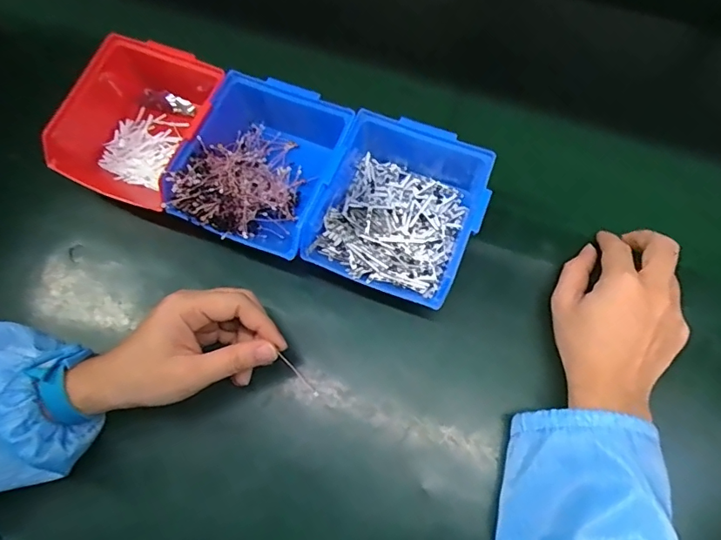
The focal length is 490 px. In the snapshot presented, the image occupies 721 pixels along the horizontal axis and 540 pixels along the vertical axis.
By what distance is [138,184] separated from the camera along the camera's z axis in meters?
0.466

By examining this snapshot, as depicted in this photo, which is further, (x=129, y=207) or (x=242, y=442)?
(x=129, y=207)

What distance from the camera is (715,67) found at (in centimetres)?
86.4

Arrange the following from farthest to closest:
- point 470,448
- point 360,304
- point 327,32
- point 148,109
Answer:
point 327,32 > point 148,109 > point 360,304 > point 470,448

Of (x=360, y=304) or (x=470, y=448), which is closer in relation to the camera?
(x=470, y=448)

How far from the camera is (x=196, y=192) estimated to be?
40.7 cm

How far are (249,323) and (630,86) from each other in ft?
2.973

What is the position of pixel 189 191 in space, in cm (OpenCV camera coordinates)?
(-14.2, -6.6, 40.6)

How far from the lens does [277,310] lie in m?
0.435

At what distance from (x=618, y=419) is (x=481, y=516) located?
0.122 meters

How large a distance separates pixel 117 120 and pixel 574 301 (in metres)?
0.461

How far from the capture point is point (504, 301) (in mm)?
419

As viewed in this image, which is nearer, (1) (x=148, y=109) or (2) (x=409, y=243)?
(2) (x=409, y=243)

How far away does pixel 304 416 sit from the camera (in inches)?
15.98

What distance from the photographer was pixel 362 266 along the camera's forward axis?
0.402m

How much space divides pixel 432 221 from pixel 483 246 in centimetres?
5.1

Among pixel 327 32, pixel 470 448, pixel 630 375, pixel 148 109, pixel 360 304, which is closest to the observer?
pixel 630 375

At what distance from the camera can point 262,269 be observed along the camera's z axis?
0.440 metres

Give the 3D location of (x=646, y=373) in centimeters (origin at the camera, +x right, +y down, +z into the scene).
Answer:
(20.7, 7.5, 35.4)

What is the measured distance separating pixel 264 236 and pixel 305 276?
0.051 meters

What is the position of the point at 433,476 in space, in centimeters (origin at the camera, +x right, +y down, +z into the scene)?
(5.7, 16.1, 38.1)

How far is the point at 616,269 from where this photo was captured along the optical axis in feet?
1.193

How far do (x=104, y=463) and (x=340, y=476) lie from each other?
0.192 metres
